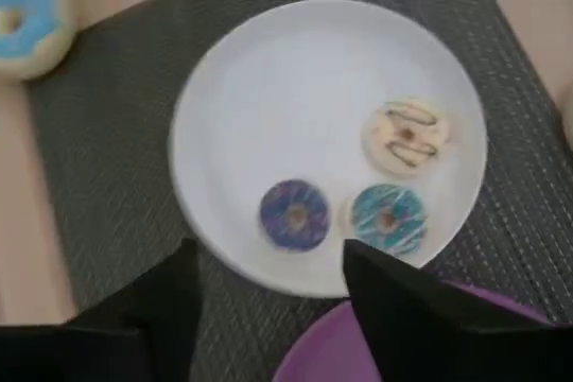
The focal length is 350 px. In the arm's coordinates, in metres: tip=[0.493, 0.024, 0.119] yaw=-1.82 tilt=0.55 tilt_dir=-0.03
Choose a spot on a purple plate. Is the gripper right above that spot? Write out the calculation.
Purple plate: pixel (329, 356)
Where the gripper would land: (284, 253)
Offset right in the picture ≈ 0.026 m
Offset up in the picture ≈ -0.062 m
Picture right, in the arm's axes = (cos(yaw), sin(yaw)) = (cos(-1.82), sin(-1.82)) = (-0.247, -0.969)
Picture up, in the arm's axes = (-sin(yaw), cos(yaw)) = (0.969, -0.247)
Move = offset right × picture right + offset up × picture up = 0.026 × (-0.247, -0.969) + (-0.062) × (0.969, -0.247) = (-0.067, -0.010) m
Target = tip + move = (0.493, 0.024) + (-0.067, -0.010) = (0.426, 0.014) m
Length of the move = √((-0.067)² + (-0.010)²) = 0.068 m
Lined up (within 0.02 m)? 0.068 ≥ 0.02, so no
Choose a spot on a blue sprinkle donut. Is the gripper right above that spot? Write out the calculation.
Blue sprinkle donut: pixel (294, 206)
Where the gripper would land: (284, 253)
Offset right in the picture ≈ 0.007 m
Offset up in the picture ≈ 0.030 m
Picture right, in the arm's axes = (cos(yaw), sin(yaw)) = (cos(-1.82), sin(-1.82)) = (-0.247, -0.969)
Picture up, in the arm's axes = (-sin(yaw), cos(yaw)) = (0.969, -0.247)
Move = offset right × picture right + offset up × picture up = 0.007 × (-0.247, -0.969) + 0.030 × (0.969, -0.247) = (0.027, -0.014) m
Target = tip + move = (0.493, 0.024) + (0.027, -0.014) = (0.520, 0.010) m
Length of the move = √(0.027² + (-0.014)²) = 0.030 m
Lined up (within 0.02 m)? 0.030 ≥ 0.02, so no
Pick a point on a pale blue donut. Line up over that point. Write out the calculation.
Pale blue donut: pixel (13, 46)
Where the gripper would land: (284, 253)
Offset right in the picture ≈ -0.198 m
Offset up in the picture ≈ 0.152 m
Picture right, in the arm's axes = (cos(yaw), sin(yaw)) = (cos(-1.82), sin(-1.82)) = (-0.247, -0.969)
Picture up, in the arm's axes = (-sin(yaw), cos(yaw)) = (0.969, -0.247)
Move = offset right × picture right + offset up × picture up = -0.198 × (-0.247, -0.969) + 0.152 × (0.969, -0.247) = (0.196, 0.154) m
Target = tip + move = (0.493, 0.024) + (0.196, 0.154) = (0.689, 0.178) m
Length of the move = √(0.196² + 0.154²) = 0.249 m
Already lined up (within 0.02 m)? 0.249 ≥ 0.02, so no
